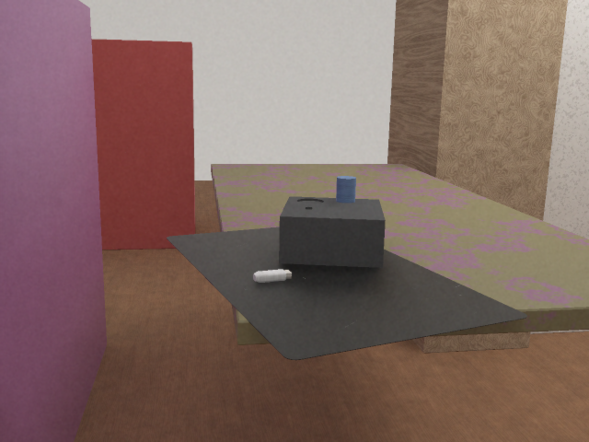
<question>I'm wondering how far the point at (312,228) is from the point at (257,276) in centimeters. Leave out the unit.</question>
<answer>12.2</answer>
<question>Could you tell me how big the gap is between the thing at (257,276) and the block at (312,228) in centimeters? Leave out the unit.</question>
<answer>6.2</answer>
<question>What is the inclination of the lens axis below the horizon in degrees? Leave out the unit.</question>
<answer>13</answer>
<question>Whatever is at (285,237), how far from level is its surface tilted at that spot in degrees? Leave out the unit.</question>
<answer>90</answer>
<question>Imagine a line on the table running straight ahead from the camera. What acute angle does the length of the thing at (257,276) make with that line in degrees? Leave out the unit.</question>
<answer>70</answer>
